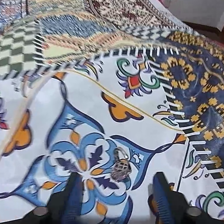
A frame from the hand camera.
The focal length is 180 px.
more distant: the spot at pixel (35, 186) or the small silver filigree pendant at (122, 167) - the small silver filigree pendant at (122, 167)
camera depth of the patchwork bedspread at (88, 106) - 15.2cm
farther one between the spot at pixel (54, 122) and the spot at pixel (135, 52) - the spot at pixel (135, 52)
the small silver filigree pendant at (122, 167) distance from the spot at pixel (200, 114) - 9.1cm
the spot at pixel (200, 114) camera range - 16.0cm
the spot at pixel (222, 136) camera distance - 14.0cm
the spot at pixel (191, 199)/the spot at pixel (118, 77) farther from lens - the spot at pixel (118, 77)
